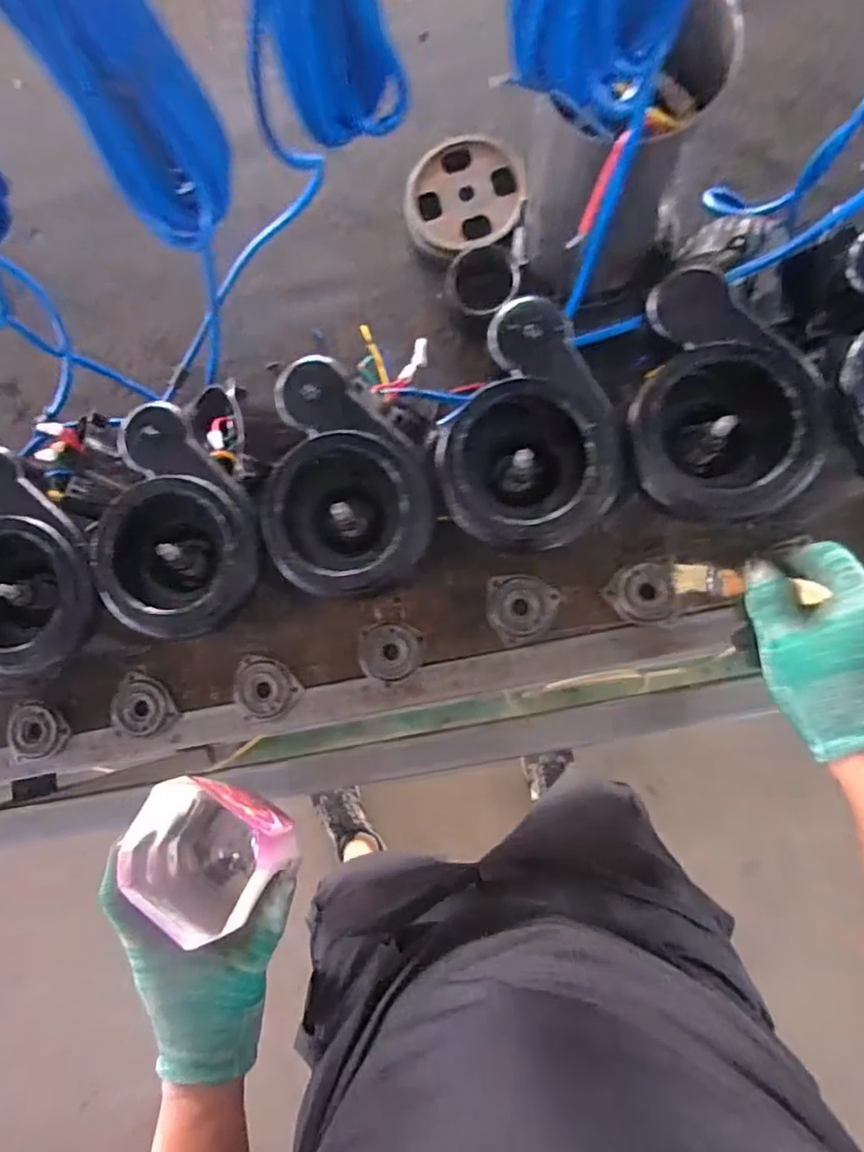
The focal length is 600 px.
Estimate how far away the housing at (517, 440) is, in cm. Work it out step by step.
Edge pixels: (528, 297), (528, 551)
Actual size ≈ 17.7 cm
Apparent size = 551 − 297 = 254 px
Distance from the camera = focal length × actual size ÷ apparent size = 600 × 17.7 ÷ 254 = 41.8 cm
